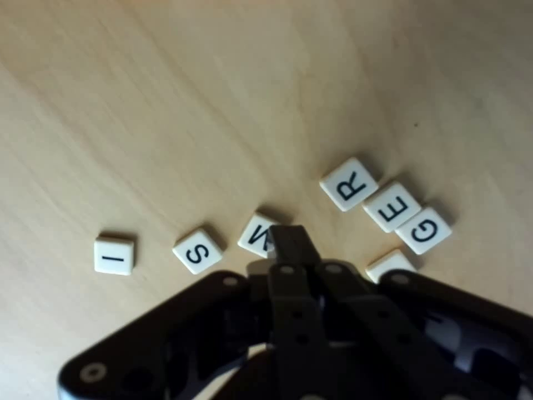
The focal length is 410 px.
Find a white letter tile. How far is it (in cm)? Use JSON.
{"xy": [255, 233], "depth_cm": 18.8}
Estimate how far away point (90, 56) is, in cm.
16.3
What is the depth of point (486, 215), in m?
0.183
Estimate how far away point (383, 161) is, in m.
0.175
